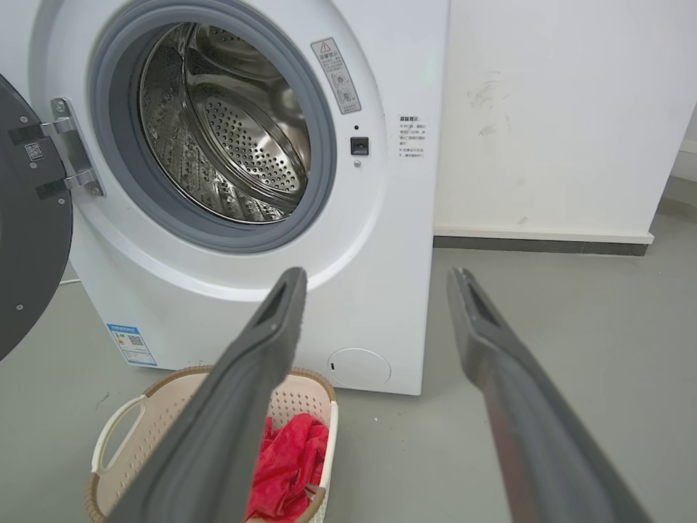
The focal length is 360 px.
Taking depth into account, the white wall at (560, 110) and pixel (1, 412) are 1435 mm apart.
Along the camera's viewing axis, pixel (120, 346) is 751 mm out.
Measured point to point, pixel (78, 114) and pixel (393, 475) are 718 mm apart.
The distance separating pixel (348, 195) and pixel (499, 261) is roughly 749 mm.
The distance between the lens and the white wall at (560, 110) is 873 mm.
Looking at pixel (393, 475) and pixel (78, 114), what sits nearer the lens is pixel (78, 114).
